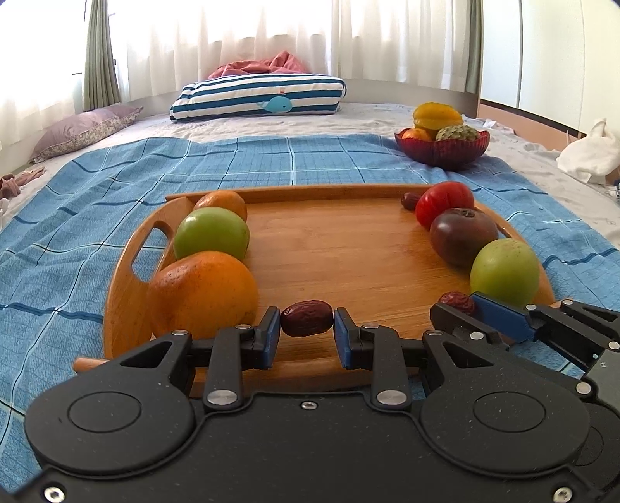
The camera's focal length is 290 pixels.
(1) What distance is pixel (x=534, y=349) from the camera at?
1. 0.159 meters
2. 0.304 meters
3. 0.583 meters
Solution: 1
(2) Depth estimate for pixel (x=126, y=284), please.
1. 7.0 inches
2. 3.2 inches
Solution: 1
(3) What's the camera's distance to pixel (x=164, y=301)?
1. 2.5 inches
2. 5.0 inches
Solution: 2
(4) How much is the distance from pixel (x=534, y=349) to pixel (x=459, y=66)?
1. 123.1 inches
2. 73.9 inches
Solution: 2
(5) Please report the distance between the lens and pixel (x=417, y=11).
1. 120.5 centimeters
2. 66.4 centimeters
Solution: 1
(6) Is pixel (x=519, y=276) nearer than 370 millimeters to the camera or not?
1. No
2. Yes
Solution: 2
